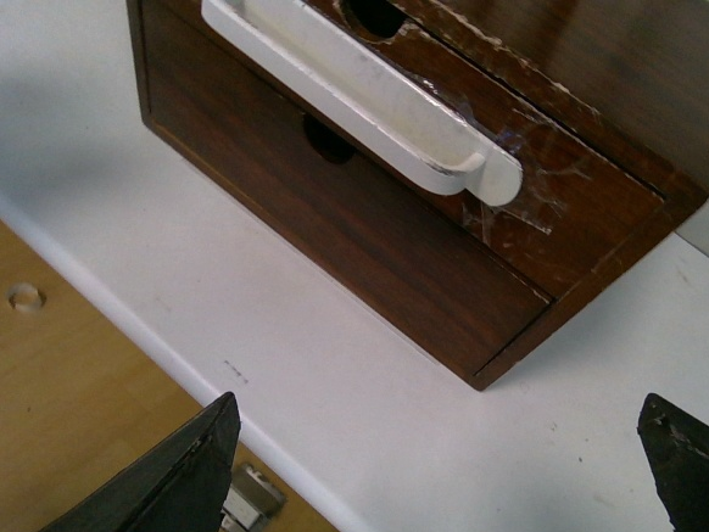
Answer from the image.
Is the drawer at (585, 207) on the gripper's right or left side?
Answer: right
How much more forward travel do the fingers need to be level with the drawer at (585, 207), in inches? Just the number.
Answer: 5.5
